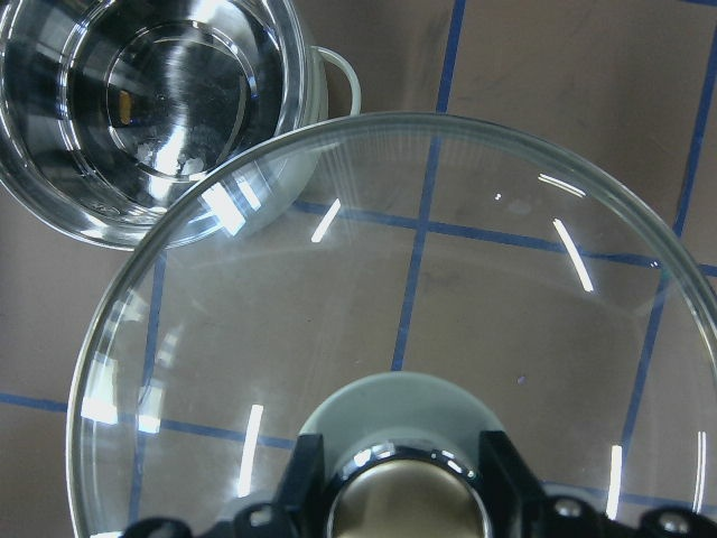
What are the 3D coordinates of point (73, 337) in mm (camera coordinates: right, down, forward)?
(-288, 71, 509)

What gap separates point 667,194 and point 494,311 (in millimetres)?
191

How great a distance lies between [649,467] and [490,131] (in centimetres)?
45.4

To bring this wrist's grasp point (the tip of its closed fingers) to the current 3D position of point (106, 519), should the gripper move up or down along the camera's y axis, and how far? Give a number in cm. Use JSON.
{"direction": "down", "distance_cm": 3.5}

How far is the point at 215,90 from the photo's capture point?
0.435m

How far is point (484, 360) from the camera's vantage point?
0.502 m

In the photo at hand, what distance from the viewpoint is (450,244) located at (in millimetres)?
475

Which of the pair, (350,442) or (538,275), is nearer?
(350,442)

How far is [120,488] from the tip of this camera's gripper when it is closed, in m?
0.116

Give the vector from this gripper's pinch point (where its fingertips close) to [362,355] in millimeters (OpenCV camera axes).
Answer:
(-13, 21, 307)

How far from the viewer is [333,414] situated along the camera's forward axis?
0.146 m

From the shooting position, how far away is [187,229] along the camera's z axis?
0.202 m

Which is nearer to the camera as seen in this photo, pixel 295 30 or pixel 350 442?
pixel 350 442

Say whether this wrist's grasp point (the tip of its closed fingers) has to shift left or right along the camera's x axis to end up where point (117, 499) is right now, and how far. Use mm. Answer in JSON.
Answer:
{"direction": "left", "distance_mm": 106}

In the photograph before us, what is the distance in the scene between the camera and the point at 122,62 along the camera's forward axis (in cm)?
43.5

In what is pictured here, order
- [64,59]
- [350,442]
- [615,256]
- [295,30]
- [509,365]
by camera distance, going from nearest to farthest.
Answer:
[350,442], [295,30], [64,59], [615,256], [509,365]

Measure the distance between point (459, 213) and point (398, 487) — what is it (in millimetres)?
364

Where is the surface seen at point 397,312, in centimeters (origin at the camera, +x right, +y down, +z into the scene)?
(3.0, 4.4, 48.9)

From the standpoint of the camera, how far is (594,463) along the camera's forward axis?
506 mm

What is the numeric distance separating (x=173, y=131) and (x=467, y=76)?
0.264m

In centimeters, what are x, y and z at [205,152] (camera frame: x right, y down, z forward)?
(-13.5, -9.5, 43.8)

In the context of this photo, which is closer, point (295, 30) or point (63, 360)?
point (295, 30)

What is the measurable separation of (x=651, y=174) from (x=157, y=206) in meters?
0.443

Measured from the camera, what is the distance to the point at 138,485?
0.675ft

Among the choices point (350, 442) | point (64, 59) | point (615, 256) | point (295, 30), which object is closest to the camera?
point (350, 442)

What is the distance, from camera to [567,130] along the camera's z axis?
18.65 inches

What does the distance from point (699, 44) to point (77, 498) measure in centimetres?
56.4
